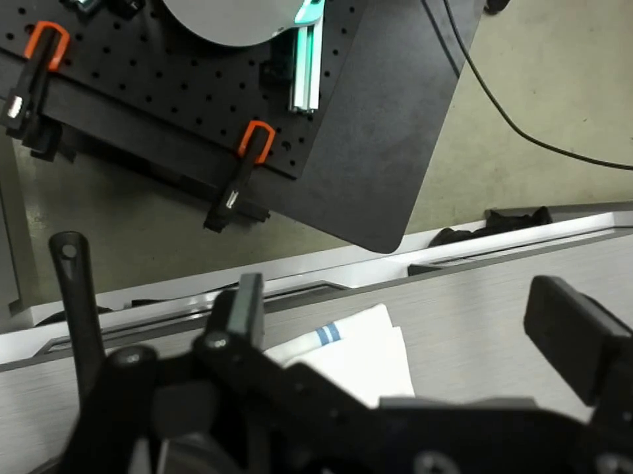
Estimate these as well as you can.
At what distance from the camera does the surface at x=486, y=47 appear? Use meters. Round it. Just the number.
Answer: 1.72
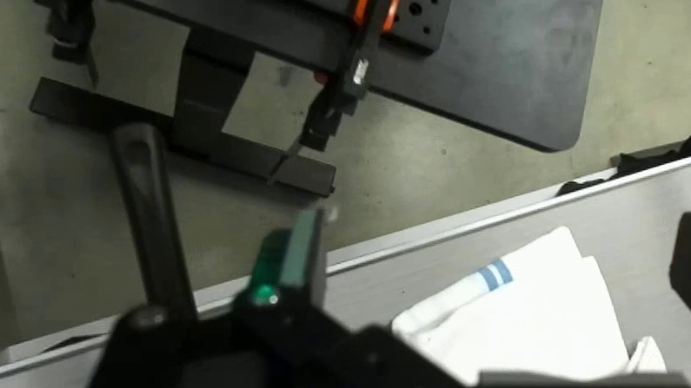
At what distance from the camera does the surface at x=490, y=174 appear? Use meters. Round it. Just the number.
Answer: 1.56
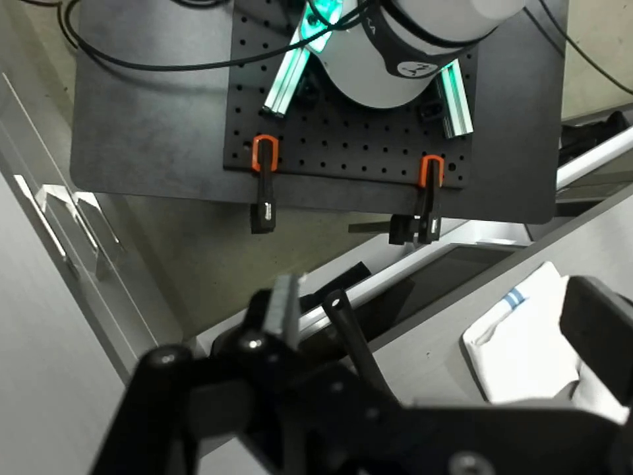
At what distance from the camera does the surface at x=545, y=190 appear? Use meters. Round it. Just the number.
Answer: 0.65
